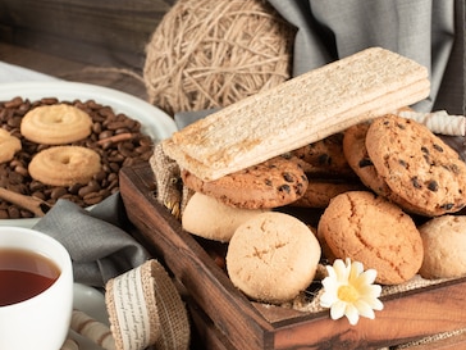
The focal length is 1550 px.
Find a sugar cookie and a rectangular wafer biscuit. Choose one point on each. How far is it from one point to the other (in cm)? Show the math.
Sugar cookie: at (373, 236), depth: about 81.5 cm
Rectangular wafer biscuit: at (298, 112), depth: about 87.1 cm
Offset across the image: about 8.2 cm
Depth offset = 87.1 - 81.5 = 5.6 cm
Straight-line distance = sqrt(offset across the image^2 + depth offset^2) = sqrt(8.2^2 + 5.6^2) = 9.9 cm
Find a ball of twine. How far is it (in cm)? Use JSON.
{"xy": [216, 49], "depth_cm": 114.7}
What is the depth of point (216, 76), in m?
1.147
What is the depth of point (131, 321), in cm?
84.7
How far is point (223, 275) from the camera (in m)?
0.824
